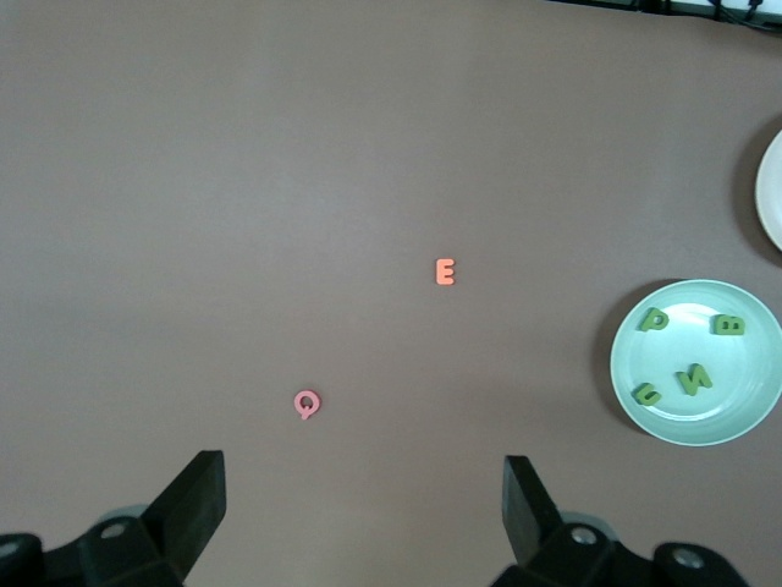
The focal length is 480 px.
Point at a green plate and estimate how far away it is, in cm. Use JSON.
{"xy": [697, 354], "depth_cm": 57.1}
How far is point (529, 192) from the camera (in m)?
0.581
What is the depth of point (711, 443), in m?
0.556
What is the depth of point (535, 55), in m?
0.570
